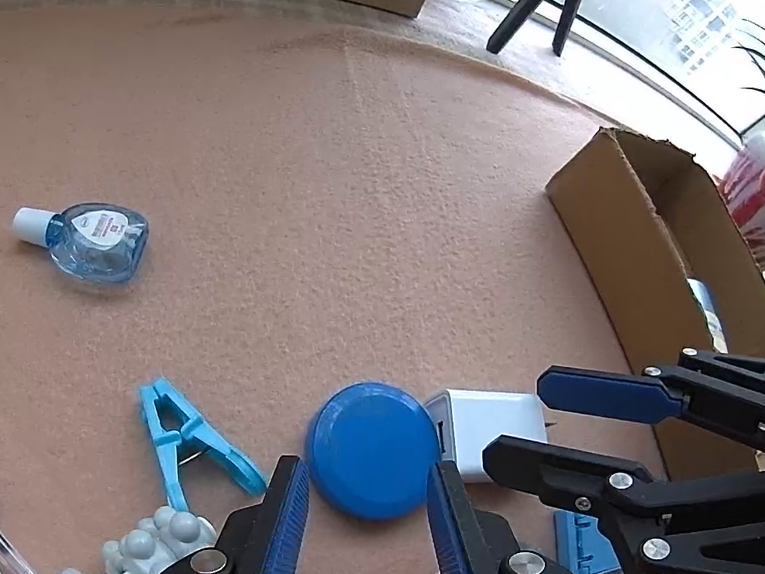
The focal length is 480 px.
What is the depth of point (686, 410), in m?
0.154
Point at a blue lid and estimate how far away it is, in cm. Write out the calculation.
Location: (371, 451)
Opposite edges: (349, 513), (393, 387)
Size in pixels = sqrt((393 - 349)**2 + (513 - 387)**2) = 133 px
True size ~ 4.8 cm
Distance from the camera = focal length * true size / size in pixels = 480 * 4.8 / 133 = 17.3 cm
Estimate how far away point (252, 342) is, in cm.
17.4
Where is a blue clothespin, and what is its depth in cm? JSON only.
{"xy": [194, 437], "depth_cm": 13.9}
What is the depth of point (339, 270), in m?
0.200
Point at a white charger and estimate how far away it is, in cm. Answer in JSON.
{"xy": [470, 420], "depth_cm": 17.1}
